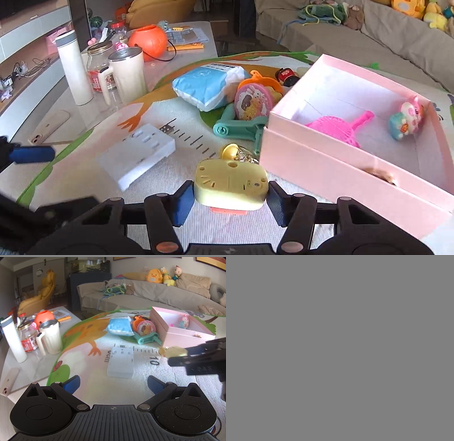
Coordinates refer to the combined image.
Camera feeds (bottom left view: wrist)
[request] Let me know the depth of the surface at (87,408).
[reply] The camera is 6.0 cm from the surface at (87,408).
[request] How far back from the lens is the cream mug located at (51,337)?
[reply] About 37.0 cm from the camera.
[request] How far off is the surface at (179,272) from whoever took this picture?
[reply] I'd say 90.9 cm.
